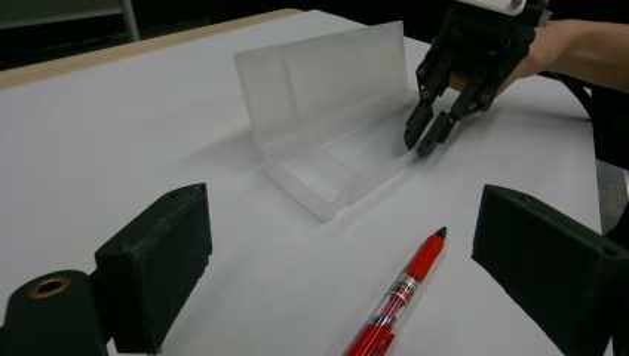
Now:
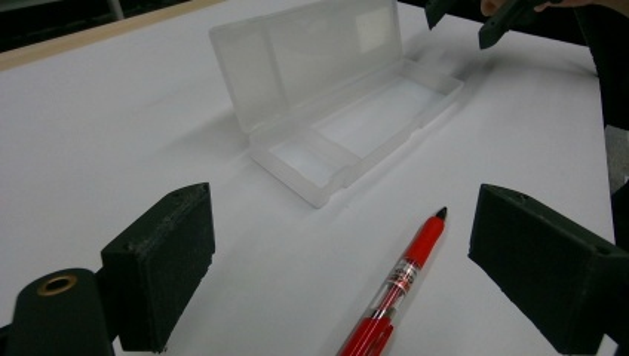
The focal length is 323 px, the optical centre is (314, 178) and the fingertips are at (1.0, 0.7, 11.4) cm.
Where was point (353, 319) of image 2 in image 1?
[357, 326]
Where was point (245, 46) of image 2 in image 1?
[265, 70]
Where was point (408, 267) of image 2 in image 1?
[409, 280]
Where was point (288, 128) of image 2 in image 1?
[299, 146]
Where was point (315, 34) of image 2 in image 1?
[328, 63]
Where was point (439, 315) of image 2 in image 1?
[438, 327]
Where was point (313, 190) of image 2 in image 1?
[321, 205]
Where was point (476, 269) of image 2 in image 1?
[478, 274]
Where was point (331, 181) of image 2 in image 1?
[339, 197]
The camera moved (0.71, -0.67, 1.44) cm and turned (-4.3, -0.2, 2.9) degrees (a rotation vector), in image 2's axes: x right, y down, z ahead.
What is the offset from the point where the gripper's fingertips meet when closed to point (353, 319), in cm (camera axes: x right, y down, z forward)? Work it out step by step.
Same point in image 1: (357, 326)
Lens distortion: small
With the camera's turn undone = (357, 326) rotated by (4.3, 0.2, -2.9) degrees = (363, 295)
Disparity in y = 295 - 319 = -24 px
Pixels from centre = 295 - 178 = 117 px
Depth = (focal length * move down - pixels from centre * move ahead) / disparity = (323 * (-0.67) - 117 * 1.44) / (-24) = (-216.41 - 168.48) / (-24) = -384.89 / (-24) = 16.0 cm
Right of the camera = (x - centre x) * depth / focal length = (353 - 314) * 16.0 / 323 = 1.9 cm
Down from the camera = (y - centre y) * depth / focal length = (319 - 178) * 16.0 / 323 = 7.0 cm
From the fingertips = (right, down, depth) - fingertips = (1.9, 7.0, 16.0) - (1.0, 0.7, 11.4) = (0.9, 6.3, 4.6) cm
Between the fingers? no
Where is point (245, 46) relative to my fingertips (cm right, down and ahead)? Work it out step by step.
Same point in image 1: (265, 70)
Lens distortion: small
With the camera's turn undone = (265, 70) rotated by (4.3, 0.2, -2.9) degrees = (259, 45)
Disparity in x = 259 - 245 = 14 px
Pixels from centre = 259 - 314 = -55 px
Depth = (focal length * move right - pixels from centre * move ahead) / disparity = (323 * 0.71 - (-55) * 1.44) / 14 = (229.33 - (-79.2)) / 14 = 308.53 / 14 = 22.0 cm
Right of the camera = (x - centre x) * depth / focal length = (245 - 314) * 22.0 / 323 = -4.7 cm
Down from the camera = (y - centre y) * depth / focal length = (46 - 178) * 22.0 / 323 = -9.0 cm
From the fingertips = (right, down, depth) - fingertips = (-4.7, -9.0, 22.0) - (1.0, 0.7, 11.4) = (-5.7, -9.7, 10.6) cm
Between the fingers? no
